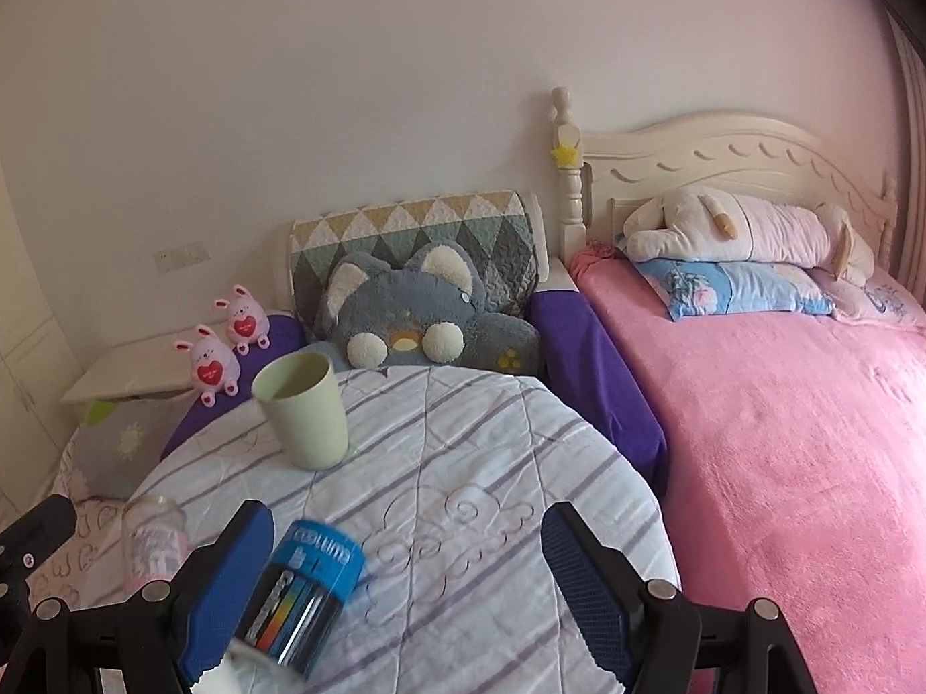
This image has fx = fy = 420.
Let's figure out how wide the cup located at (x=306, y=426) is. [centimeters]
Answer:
Somewhere near 7.0 centimeters.
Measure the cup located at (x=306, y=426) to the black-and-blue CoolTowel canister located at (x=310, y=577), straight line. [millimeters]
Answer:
I get 155 millimeters.
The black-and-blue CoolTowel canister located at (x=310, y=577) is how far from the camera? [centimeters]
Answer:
Around 25.0 centimeters.
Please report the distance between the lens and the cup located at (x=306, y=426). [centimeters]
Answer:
Maybe 37.0 centimeters.
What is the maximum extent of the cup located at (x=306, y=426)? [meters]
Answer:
I'd guess 0.119 meters.
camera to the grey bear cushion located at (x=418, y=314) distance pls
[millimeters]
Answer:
About 937 millimeters.
